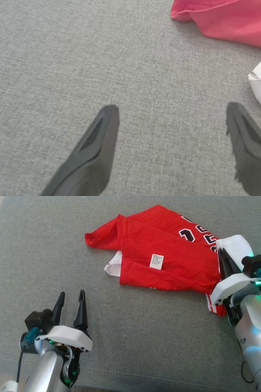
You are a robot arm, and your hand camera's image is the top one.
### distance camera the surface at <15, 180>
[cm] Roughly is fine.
14

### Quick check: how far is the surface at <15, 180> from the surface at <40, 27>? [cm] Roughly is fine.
11

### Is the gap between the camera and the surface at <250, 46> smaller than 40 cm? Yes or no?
Yes.

